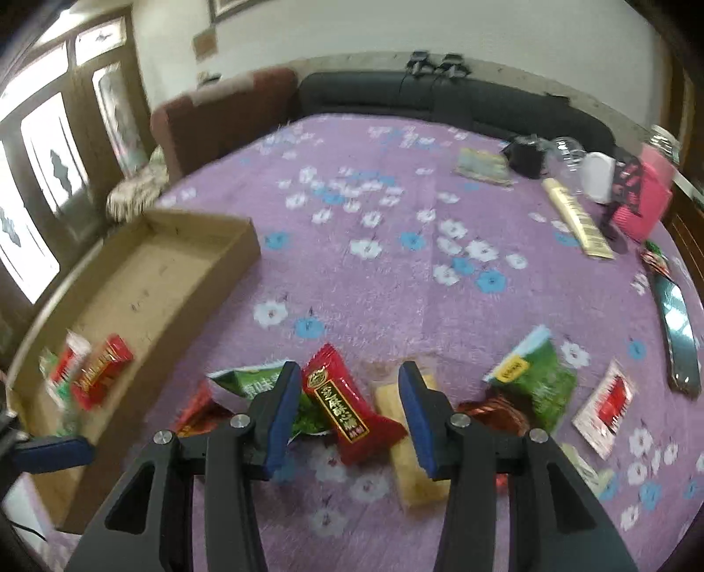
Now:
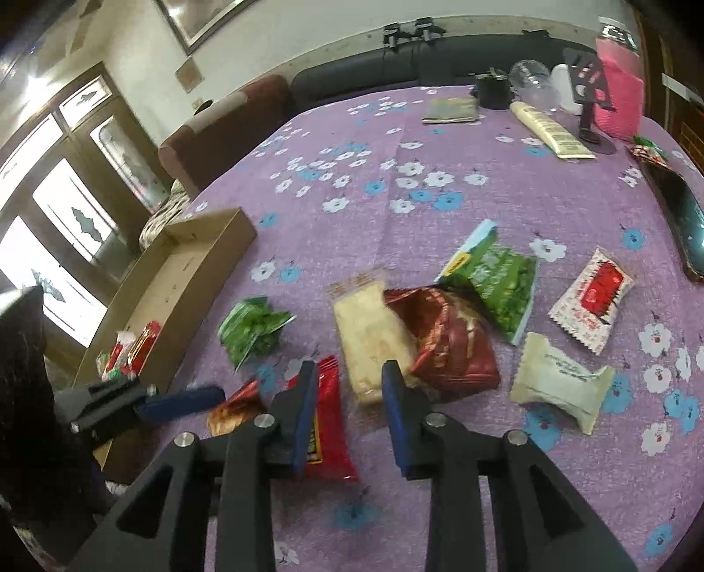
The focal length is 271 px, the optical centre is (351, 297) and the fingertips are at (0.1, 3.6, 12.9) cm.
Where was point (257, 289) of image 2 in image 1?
[263, 336]
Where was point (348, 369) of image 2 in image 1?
[395, 474]
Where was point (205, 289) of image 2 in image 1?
[195, 318]
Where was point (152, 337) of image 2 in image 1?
[117, 361]
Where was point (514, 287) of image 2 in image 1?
[563, 404]
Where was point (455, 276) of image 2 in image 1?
[515, 385]
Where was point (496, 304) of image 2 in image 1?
[547, 418]
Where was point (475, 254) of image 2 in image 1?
[536, 365]
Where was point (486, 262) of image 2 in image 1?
[549, 379]
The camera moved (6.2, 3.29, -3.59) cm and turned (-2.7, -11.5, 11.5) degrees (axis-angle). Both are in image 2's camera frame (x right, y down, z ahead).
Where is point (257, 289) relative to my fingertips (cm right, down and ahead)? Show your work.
In image 1: (263, 336)
Lens distortion: small
Without the rotation = (263, 336) rotated by (2.7, 11.5, -11.5) degrees = (328, 332)
Parallax in x = 328 - 257 = 71 px
Pixels from centre = 328 - 351 = -23 px
Depth = (focal length × move right - pixels from centre × move ahead) / parallax = (271 × 6.2 - (-23) × (-3.59)) / 71 = (1680.2 - 82.57) / 71 = 1597.63 / 71 = 22.5 cm
Right of the camera ≈ -8.2 cm
Down from the camera ≈ -0.7 cm
From the fingertips = (right, down, depth) - fingertips = (-8.2, -0.7, 22.5) - (0.1, 3.6, 12.9) = (-8.3, -4.3, 9.6) cm
Between the fingers? no
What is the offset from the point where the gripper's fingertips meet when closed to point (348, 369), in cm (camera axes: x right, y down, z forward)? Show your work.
In image 1: (395, 474)
Lens distortion: too large to triangulate
Estimated depth ≈ 14.2 cm
Right of the camera = (x - centre x) × depth / focal length = (348 - 351) × 14.2 / 271 = -0.2 cm
Down from the camera = (y - centre y) × depth / focal length = (369 - 297) × 14.2 / 271 = 3.8 cm
From the fingertips = (right, down, depth) - fingertips = (-0.2, 3.8, 14.2) - (0.1, 3.6, 12.9) = (-0.3, 0.2, 1.3) cm
Between the fingers? maybe
